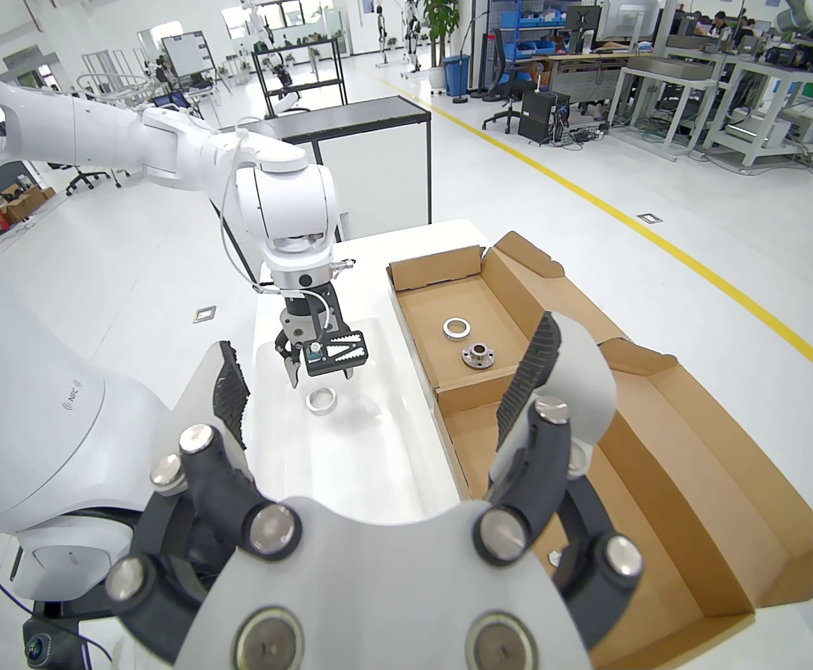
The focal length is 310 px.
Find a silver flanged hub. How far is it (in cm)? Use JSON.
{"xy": [478, 356], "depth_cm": 51.7}
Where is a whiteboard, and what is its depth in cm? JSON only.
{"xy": [187, 49], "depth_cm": 405.6}
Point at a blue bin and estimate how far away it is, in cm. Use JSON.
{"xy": [455, 84], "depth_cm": 453.8}
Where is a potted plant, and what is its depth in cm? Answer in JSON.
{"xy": [441, 14], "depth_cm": 435.3}
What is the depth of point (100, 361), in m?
1.60
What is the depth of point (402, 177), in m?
1.05
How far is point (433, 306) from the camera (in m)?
0.64
